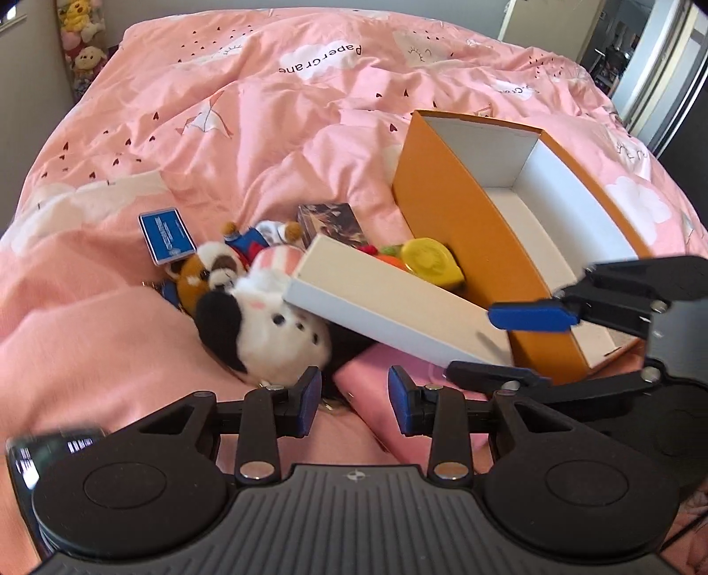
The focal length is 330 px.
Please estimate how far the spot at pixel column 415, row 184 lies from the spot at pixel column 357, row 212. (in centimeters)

Close to 7.1 centimeters.

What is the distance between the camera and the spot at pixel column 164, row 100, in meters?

Approximately 0.417 meters.

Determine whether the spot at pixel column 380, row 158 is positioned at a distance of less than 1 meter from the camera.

yes

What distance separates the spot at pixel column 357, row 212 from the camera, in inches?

Maybe 14.2 inches.

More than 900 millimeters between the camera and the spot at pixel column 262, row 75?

no

